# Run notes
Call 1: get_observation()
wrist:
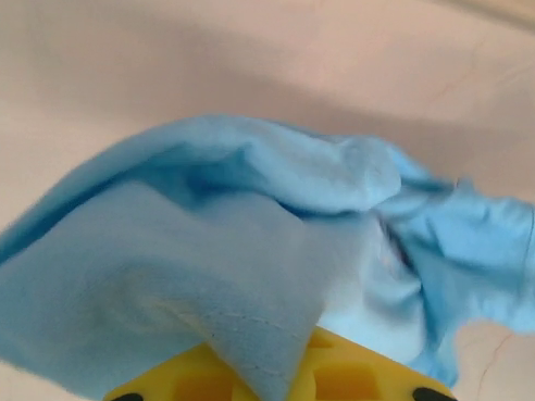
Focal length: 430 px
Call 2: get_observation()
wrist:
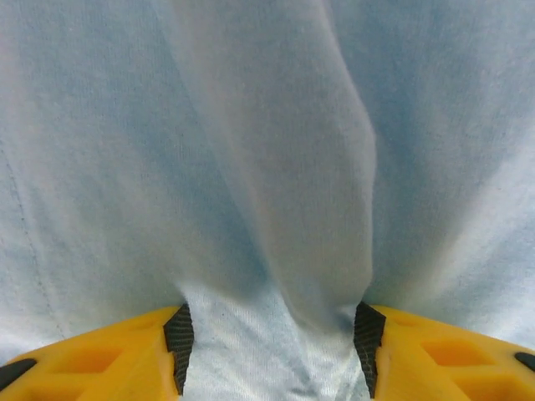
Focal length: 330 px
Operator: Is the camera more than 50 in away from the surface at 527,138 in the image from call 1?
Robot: No
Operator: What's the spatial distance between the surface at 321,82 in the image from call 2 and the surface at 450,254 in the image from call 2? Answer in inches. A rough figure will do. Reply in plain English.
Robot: The actual distance between the surface at 321,82 in the image from call 2 and the surface at 450,254 in the image from call 2 is close to 2 in.
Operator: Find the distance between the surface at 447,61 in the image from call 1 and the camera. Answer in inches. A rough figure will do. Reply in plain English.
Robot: The camera depth at the surface at 447,61 in the image from call 1 is 20 in.
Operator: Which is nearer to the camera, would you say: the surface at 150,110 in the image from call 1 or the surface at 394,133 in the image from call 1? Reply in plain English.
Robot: Comparing how far the surface at 150,110 in the image from call 1 and the surface at 394,133 in the image from call 1 are from the camera, the nearer is the surface at 150,110 in the image from call 1.
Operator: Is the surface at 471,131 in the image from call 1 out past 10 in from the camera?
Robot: Yes
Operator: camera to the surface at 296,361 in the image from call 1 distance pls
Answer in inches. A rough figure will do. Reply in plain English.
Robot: The estimated depth of the surface at 296,361 in the image from call 1 from the camera is 3 in.
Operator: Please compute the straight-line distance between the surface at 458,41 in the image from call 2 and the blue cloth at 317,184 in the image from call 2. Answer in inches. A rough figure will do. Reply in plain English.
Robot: The distance separating the surface at 458,41 in the image from call 2 and the blue cloth at 317,184 in the image from call 2 is roughly 2 in.
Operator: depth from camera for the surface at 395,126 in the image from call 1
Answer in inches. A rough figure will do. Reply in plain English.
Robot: The surface at 395,126 in the image from call 1 lies at roughly 18 in from the camera.
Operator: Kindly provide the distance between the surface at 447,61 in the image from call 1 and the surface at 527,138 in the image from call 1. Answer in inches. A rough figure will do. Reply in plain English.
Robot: Going straight from the surface at 447,61 in the image from call 1 to the surface at 527,138 in the image from call 1 covers 6 in.
